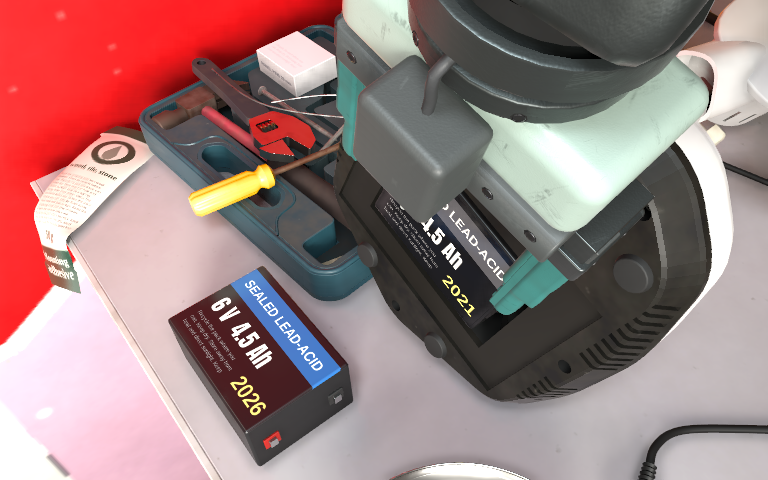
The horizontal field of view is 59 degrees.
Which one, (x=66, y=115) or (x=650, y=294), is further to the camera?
(x=66, y=115)

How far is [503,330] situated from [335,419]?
122 millimetres

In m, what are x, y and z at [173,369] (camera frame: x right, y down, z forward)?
(-0.138, 0.085, 0.442)

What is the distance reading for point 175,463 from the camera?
101.4cm

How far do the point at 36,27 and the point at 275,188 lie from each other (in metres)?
0.229

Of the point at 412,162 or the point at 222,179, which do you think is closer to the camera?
the point at 412,162

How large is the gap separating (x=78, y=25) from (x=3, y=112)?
94 mm

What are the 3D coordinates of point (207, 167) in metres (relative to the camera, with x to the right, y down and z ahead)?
(-0.138, -0.057, 0.527)

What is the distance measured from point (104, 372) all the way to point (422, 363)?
20.34 inches

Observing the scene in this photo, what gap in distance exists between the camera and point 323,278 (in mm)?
454

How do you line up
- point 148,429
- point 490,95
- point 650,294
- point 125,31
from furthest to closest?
1. point 148,429
2. point 125,31
3. point 650,294
4. point 490,95

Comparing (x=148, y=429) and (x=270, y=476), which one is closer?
(x=270, y=476)

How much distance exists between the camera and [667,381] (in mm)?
423

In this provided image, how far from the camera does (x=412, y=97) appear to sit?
17.3 centimetres

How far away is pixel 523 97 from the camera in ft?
0.509

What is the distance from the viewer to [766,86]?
0.493 m

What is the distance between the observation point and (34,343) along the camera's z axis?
71.1 cm

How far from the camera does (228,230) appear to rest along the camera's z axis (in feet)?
1.717

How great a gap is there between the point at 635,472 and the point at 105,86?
0.514 metres

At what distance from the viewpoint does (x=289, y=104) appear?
1.927 feet

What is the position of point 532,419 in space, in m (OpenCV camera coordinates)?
(0.090, 0.109, 0.409)

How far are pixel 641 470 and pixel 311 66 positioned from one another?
1.329 feet

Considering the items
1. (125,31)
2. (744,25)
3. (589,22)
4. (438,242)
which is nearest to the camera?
(589,22)
